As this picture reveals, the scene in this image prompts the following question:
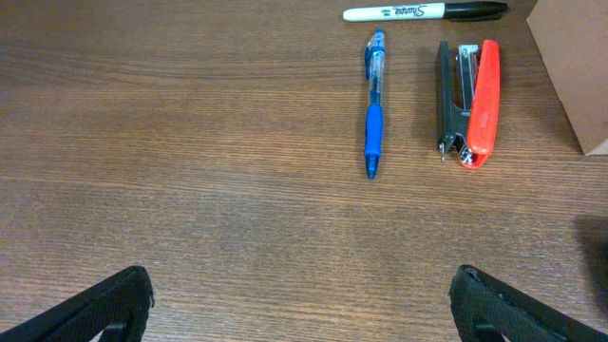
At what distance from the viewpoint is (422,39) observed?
0.862ft

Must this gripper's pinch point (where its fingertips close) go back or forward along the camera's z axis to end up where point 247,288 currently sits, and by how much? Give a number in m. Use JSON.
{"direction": "forward", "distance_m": 0.090}

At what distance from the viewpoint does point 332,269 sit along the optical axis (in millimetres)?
184

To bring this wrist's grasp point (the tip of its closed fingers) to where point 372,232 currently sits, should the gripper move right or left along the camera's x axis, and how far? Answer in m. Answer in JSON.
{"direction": "right", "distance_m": 0.043}

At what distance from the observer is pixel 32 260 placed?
211 millimetres

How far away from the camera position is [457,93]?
0.721 ft

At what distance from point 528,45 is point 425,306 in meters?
0.223

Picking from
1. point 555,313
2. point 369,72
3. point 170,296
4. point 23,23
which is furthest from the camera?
point 23,23

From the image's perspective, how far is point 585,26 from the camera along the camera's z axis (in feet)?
0.630

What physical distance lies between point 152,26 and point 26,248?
0.767 ft

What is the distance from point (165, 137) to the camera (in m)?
0.247

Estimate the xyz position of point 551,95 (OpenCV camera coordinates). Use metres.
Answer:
(0.178, -0.055, 0.221)

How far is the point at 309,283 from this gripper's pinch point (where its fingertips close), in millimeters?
93

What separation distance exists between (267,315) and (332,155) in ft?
0.368

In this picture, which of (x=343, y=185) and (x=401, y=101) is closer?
(x=343, y=185)

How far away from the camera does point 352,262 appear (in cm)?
18.4

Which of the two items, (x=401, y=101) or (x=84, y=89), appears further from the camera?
(x=84, y=89)

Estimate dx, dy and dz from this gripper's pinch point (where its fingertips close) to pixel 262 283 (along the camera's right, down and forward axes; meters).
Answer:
(-0.025, 0.034, 0.090)

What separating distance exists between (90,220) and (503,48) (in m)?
0.343

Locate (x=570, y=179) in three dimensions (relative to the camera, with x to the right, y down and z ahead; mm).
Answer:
(167, 5, 191)

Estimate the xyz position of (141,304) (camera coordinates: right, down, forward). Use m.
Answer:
(-0.048, 0.039, 0.090)

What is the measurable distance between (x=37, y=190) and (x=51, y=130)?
0.059m

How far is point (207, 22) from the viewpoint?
1.018 feet

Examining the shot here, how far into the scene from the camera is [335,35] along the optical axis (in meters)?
0.278

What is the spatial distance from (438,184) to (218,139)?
163 millimetres

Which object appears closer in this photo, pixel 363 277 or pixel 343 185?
pixel 363 277

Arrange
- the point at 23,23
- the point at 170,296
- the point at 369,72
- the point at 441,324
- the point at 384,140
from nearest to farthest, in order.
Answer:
the point at 441,324 → the point at 170,296 → the point at 384,140 → the point at 369,72 → the point at 23,23
